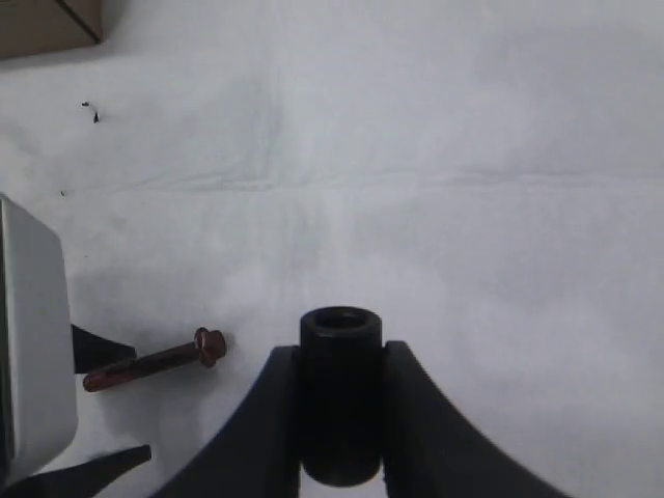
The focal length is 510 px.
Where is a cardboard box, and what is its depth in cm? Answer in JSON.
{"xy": [35, 26], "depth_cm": 27.3}
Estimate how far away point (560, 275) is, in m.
0.26
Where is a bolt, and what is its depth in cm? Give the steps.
Pixel: (209, 347)
Edges: (97, 392), (224, 339)
Size in pixels = sqrt((224 - 97)^2 + (392 - 339)^2) = 138 px
Actual size: about 7.3 cm
Depth = focal length * actual size / size in pixels = 510 * 7.3 / 138 = 27.0 cm
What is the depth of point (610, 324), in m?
0.25
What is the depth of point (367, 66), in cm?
28.2
